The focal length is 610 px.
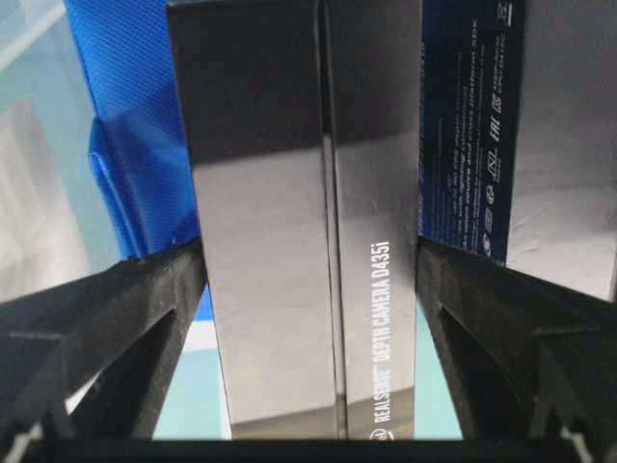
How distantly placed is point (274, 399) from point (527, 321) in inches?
3.37

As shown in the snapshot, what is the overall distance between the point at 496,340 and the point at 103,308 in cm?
6.9

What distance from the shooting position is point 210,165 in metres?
0.138

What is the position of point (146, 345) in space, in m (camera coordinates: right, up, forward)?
(-0.034, -0.027, 0.137)

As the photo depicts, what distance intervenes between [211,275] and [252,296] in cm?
1.2

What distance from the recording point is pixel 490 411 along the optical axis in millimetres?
124

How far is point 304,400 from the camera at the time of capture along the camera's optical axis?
16.7cm

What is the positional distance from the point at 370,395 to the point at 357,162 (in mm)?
67

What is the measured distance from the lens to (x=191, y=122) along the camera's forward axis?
0.133 m

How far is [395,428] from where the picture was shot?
0.173 metres

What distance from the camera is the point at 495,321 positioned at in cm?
10.8

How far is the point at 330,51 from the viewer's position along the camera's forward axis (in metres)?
0.131

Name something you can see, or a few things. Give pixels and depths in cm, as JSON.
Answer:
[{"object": "glossy box", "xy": [304, 242], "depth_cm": 14.9}, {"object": "glossy black boxes", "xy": [290, 193], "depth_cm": 14.3}]

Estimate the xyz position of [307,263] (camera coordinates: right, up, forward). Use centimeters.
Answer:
(0.2, -0.9, 15.1)

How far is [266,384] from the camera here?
0.536 feet

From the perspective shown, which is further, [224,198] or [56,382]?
[224,198]

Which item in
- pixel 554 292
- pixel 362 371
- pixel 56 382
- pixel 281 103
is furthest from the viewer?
pixel 362 371

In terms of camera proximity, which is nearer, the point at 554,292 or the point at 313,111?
the point at 554,292
